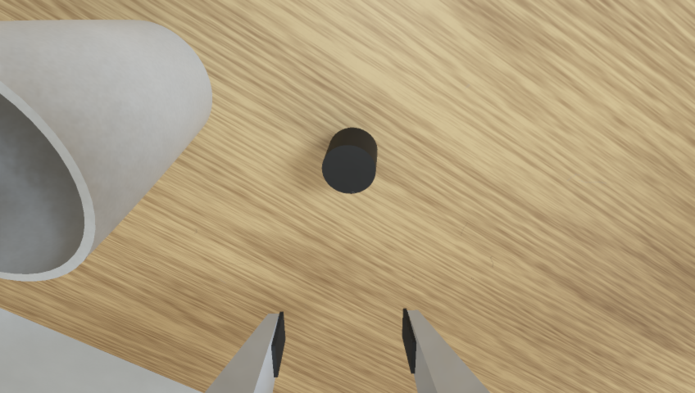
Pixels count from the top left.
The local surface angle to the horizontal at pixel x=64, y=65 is 86°.
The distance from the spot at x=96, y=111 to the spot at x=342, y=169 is 6.3 centimetres.
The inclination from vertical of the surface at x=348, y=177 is 90°.
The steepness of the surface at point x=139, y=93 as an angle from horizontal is 85°.
